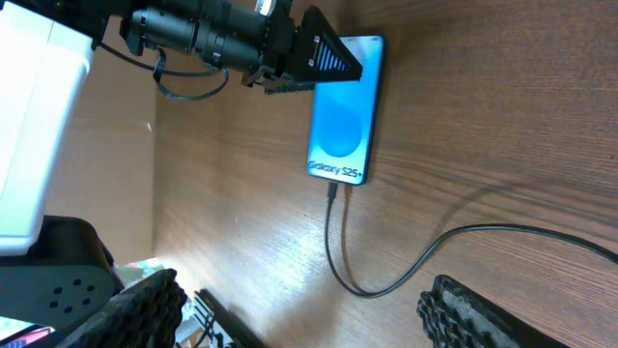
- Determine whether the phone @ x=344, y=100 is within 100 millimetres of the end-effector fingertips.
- no
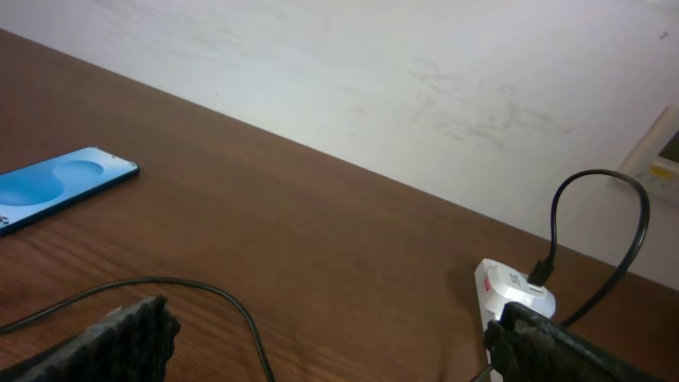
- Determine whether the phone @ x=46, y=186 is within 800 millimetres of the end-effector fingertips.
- yes
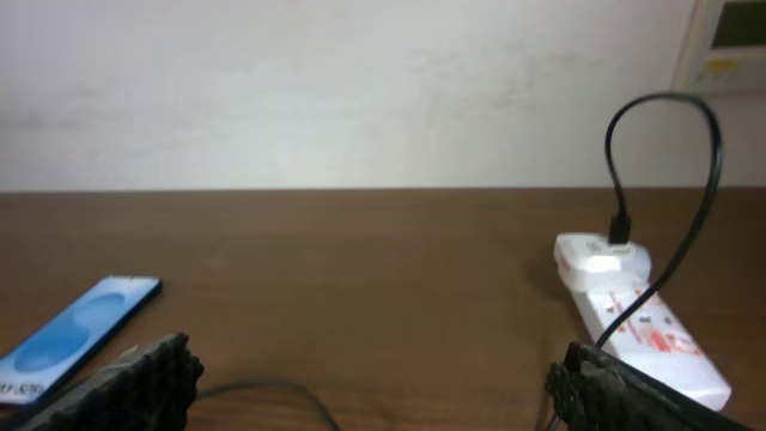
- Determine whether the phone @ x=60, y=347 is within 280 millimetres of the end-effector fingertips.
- no
